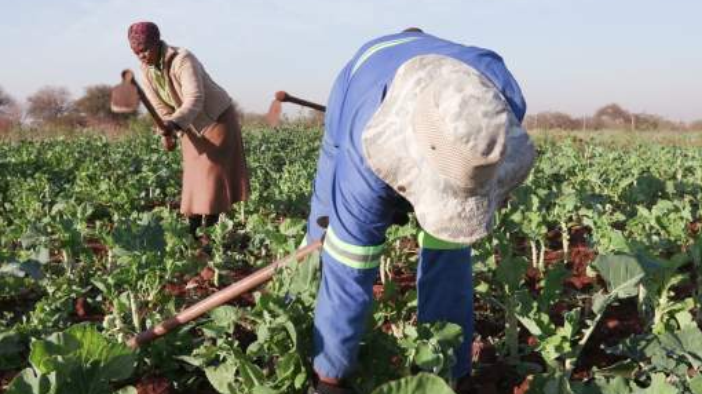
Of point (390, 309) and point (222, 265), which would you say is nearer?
point (390, 309)

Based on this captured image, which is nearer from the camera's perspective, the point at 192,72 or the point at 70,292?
the point at 70,292

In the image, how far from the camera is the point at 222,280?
388cm

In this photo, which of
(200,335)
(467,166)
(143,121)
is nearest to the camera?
(467,166)

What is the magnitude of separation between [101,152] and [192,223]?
6.73 m

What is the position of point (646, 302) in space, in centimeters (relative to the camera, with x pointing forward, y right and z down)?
(299, 142, 50)

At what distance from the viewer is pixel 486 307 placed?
11.2ft

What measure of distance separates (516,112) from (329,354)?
947mm

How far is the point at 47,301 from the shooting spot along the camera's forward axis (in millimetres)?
3034

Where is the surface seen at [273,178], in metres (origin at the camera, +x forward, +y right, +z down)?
(7.64, -0.98, -0.24)

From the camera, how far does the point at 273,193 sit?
6.02 m

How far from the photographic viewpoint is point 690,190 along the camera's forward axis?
6426mm

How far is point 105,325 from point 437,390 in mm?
1948

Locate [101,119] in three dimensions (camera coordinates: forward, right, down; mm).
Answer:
(38457, -15915, -4959)

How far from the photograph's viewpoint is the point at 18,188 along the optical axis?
6.44 m

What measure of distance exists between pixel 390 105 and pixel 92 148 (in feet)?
36.9

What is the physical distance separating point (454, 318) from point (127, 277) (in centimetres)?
145

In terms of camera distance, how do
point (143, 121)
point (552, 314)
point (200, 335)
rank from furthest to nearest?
point (143, 121)
point (552, 314)
point (200, 335)

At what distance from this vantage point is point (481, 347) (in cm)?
283

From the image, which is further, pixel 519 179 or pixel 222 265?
pixel 222 265

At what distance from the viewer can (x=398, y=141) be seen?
160 centimetres

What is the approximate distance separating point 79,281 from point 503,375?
2.42 metres

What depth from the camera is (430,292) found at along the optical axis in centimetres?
238
